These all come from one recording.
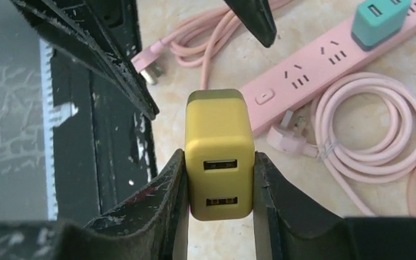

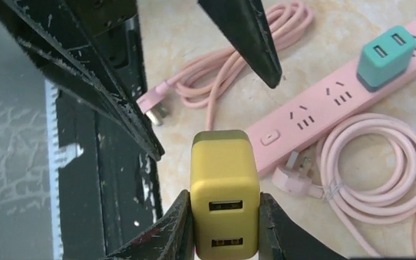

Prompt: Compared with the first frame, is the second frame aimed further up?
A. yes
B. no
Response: A. yes

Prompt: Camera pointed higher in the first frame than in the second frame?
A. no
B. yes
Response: A. no

